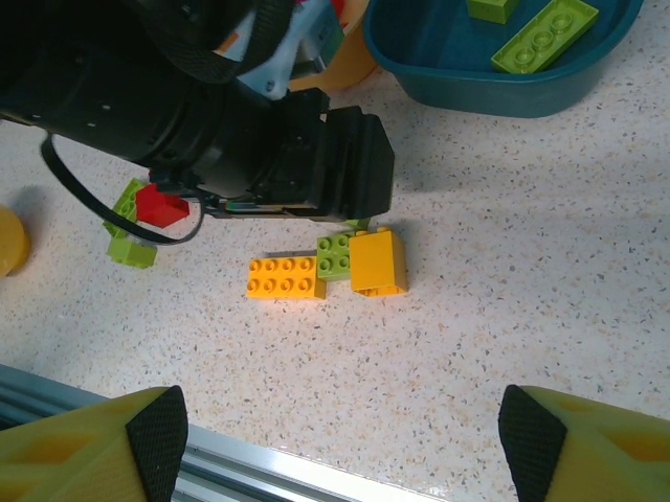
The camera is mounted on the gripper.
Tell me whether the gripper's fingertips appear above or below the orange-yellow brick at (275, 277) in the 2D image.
The gripper's fingertips appear below the orange-yellow brick at (275, 277) in the 2D image.
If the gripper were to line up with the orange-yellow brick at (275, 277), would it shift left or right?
Relative to the gripper, the orange-yellow brick at (275, 277) is on the left.
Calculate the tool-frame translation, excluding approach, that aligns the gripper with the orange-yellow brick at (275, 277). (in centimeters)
To center the orange-yellow brick at (275, 277) on the tool axis, the gripper moves 5.0 cm to the left and 8.8 cm down.
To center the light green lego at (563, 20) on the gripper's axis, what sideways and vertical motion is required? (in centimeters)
To center the light green lego at (563, 20) on the tool axis, the gripper moves 15.5 cm to the right and 9.4 cm up.
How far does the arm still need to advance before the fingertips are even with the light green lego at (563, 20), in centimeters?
The fingertips would come level with the light green lego at (563, 20) after a forward move of 25.8 cm.
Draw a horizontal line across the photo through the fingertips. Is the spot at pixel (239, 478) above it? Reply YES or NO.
NO.
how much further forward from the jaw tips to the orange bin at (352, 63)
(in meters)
The along-axis distance from the fingertips to the orange bin at (352, 63) works out to 0.294 m.
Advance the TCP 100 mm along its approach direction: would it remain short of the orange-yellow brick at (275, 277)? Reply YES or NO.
YES
